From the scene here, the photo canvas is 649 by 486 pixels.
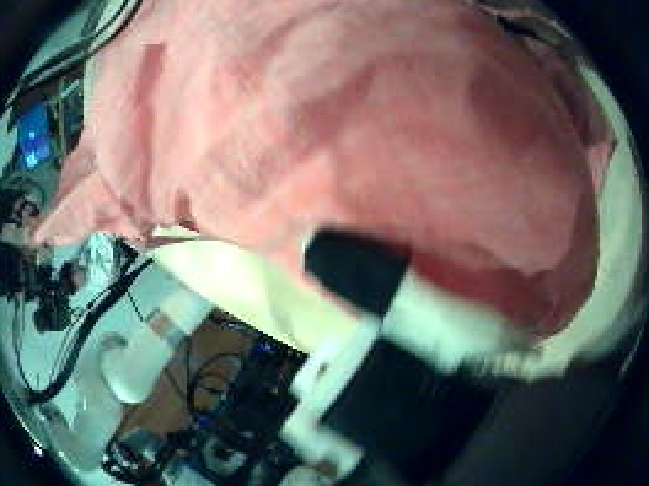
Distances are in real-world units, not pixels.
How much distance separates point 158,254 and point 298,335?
33.4cm

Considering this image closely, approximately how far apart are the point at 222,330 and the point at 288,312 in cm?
161.2

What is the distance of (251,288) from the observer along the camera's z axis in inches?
8.33

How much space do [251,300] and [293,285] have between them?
96mm

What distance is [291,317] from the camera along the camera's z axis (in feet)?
0.72

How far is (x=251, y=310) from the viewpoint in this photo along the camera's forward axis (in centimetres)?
25.3

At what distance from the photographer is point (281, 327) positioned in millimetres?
249

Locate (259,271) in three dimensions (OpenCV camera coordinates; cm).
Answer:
(-6.7, 2.9, 18.3)

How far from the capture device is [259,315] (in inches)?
9.94

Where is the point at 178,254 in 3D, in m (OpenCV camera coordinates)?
(-0.236, 0.017, 0.247)

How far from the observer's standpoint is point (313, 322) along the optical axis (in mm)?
206

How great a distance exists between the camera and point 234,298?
25.2 cm

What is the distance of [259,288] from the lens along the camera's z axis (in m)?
0.20

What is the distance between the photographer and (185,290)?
0.32 meters

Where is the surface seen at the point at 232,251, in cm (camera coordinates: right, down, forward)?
(-9.7, 0.9, 18.1)
